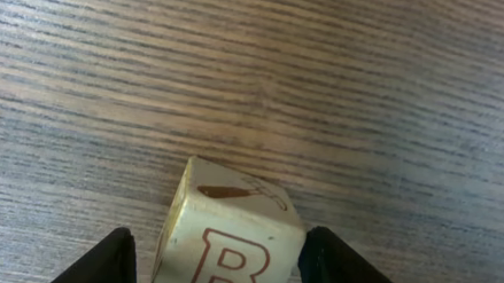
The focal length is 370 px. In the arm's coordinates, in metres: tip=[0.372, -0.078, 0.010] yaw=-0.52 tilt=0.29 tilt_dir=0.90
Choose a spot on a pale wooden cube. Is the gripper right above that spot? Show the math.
Pale wooden cube: at (232, 236)
Going straight down, the gripper lands at: (221, 247)
Error right in the picture ≈ 0.002 m
Error up in the picture ≈ 0.007 m
Picture right, in the arm's axes = (cos(yaw), sin(yaw)) = (cos(-0.52), sin(-0.52)) = (0.868, -0.497)
Picture up, in the arm's axes = (-sin(yaw), cos(yaw)) = (0.497, 0.868)
Move = error right * picture right + error up * picture up = 0.002 * (0.868, -0.497) + 0.007 * (0.497, 0.868) = (0.005, 0.005) m
Target = tip + move = (0.372, -0.078) + (0.005, 0.005) = (0.377, -0.073) m
Length of the move = sqrt(0.005^2 + 0.005^2) = 0.007 m
Lined up (within 0.02 m)? 0.007 < 0.02, so yes
